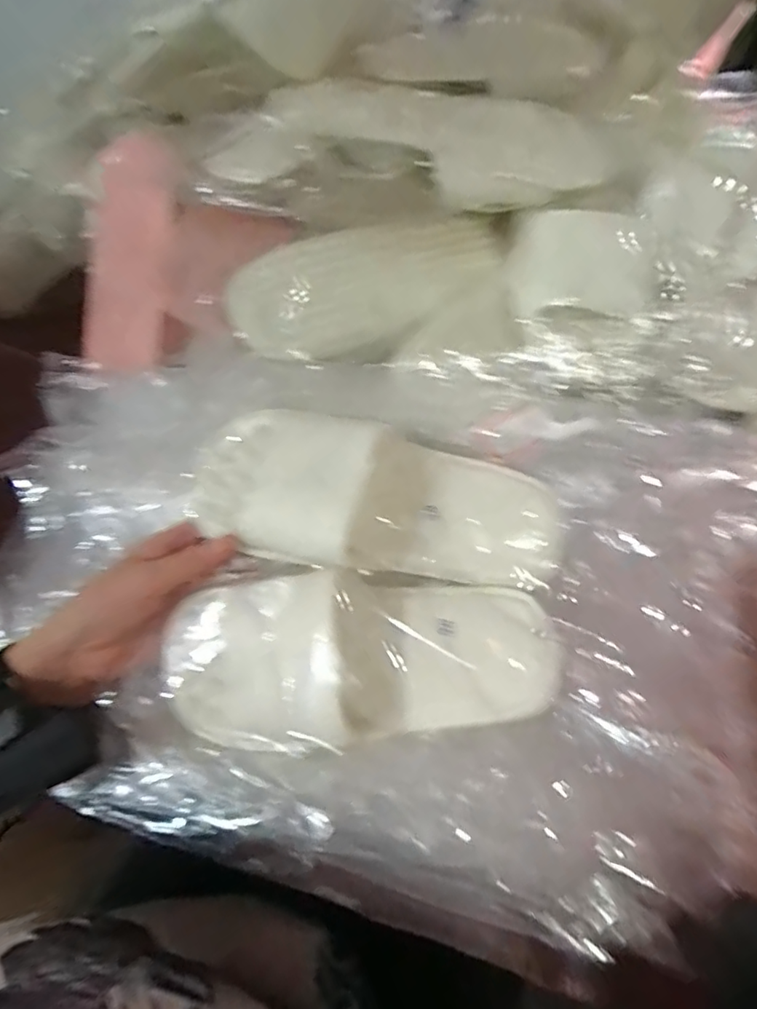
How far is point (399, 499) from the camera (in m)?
0.33
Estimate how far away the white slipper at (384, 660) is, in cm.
34.3
